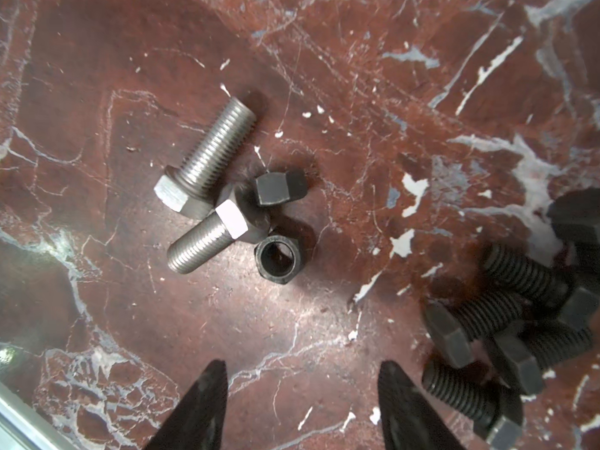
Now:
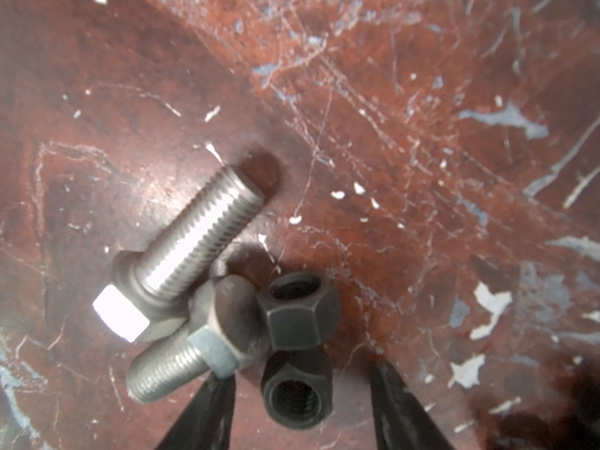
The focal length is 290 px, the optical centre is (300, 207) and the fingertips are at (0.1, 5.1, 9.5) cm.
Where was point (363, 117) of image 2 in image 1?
[321, 61]
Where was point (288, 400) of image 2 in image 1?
[273, 262]
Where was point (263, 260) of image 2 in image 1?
[258, 166]
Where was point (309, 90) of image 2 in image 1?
[286, 45]
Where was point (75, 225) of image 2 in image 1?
[131, 147]
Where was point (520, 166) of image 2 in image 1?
[424, 87]
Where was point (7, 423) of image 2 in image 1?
[69, 310]
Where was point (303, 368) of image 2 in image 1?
[283, 234]
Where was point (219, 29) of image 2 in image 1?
[230, 9]
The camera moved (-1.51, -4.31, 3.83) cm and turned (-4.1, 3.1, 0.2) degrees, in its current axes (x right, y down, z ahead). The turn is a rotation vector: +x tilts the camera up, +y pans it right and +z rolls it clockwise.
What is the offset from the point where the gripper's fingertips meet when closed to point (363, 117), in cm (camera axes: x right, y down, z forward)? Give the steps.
Match in image 1: (321, 61)
Lens distortion: small, but non-square pixels can throw off triangulation
Depth ≈ 7.9 cm
Right of the camera ≈ 1.7 cm
Down from the camera ≈ -2.3 cm
Offset = (right, down, depth) − fingertips = (1.7, -2.3, 7.9) − (0.1, 5.1, 9.5) = (1.6, -7.4, -1.6) cm
Is that point where the fingertips would close? no
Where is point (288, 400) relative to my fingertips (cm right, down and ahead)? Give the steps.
Match in image 1: (273, 262)
Lens distortion: small
Corrected for the turn = (273, 262) rotated by (4.1, -3.1, -0.2) degrees = (258, 241)
Disparity in y = 241 − 400 = -159 px
Pixels from centre = 241 − 207 = 34 px
Depth = (focal length × move down − pixels from centre × move ahead) ÷ disparity = (290 × (-4.31) − 34 × 3.83) ÷ (-159) = (-1249.9 − 130.22) ÷ (-159) = -1380.12 ÷ (-159) = 8.7 cm
Right of the camera ≈ -0.4 cm
Down from the camera ≈ 5.4 cm
Offset = (right, down, depth) − fingertips = (-0.4, 5.4, 8.7) − (0.1, 5.1, 9.5) = (-0.5, 0.3, -0.8) cm
Is that point where the fingertips would close? yes
